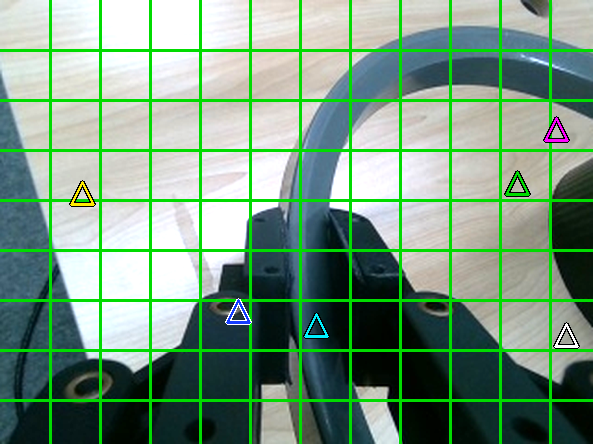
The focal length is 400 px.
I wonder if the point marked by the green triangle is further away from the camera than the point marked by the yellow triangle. Yes.
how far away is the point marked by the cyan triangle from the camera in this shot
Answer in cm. About 8.8 centimeters.
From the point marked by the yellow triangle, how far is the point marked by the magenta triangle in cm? About 43.0 centimeters.
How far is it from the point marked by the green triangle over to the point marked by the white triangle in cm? About 12.9 centimeters.
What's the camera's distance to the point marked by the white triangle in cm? About 32.2 centimeters.
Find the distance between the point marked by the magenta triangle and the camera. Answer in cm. About 41.1 centimeters.
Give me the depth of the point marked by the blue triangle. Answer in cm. About 7.0 centimeters.
